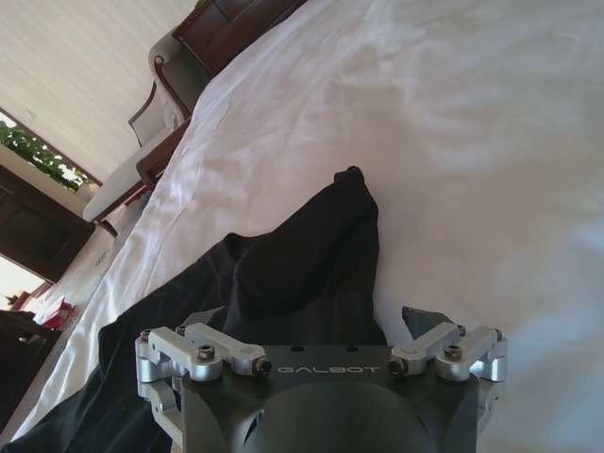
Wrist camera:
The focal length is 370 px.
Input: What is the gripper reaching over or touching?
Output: Dark, crumpled fabric
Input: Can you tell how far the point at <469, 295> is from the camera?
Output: Around 21.7 centimeters.
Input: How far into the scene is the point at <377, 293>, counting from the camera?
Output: Roughly 26.2 centimeters from the viewpoint.
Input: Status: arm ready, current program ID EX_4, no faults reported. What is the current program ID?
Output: The current program ID is EX_4.
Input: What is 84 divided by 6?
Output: 14
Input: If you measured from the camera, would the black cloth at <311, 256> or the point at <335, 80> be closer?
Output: The black cloth at <311, 256>.
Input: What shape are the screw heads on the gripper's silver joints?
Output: Round
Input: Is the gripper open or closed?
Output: The gripper looks open, with its two fingers spread apart.
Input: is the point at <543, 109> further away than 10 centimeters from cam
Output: yep
